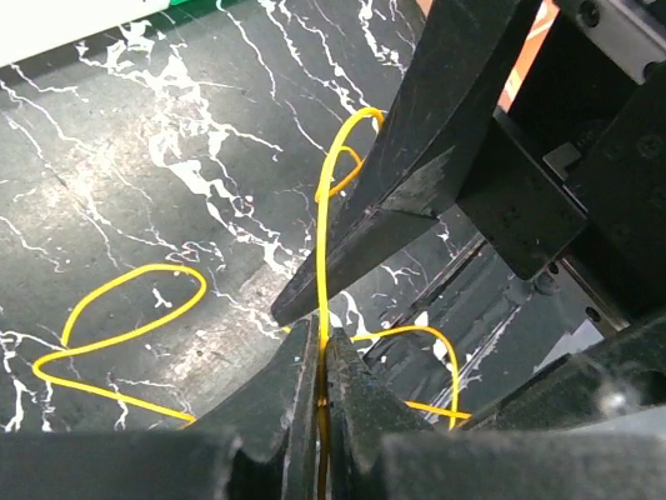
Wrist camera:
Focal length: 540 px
### How far away does pixel x=595, y=218 sit from the point where this was shot?
I'd estimate 0.140 metres.

### What distance separates pixel x=480, y=179 from the camera?
Somewhere near 0.175 metres.

### Would you say pixel x=313, y=243 sits under 0.2 metres away from the camera?
No.

### Looking at this photo, is pixel x=6, y=318 or pixel x=657, y=99 farther from where the picture was taken?
pixel x=6, y=318

### Estimate how far from the lens pixel x=557, y=199 is.
I'd estimate 0.149 metres.

### Please report the distance between the lens and pixel x=531, y=89.
The depth is 0.153 metres.

### What's the length of the vector from pixel x=557, y=199 to pixel x=595, y=218?
About 0.013 metres.

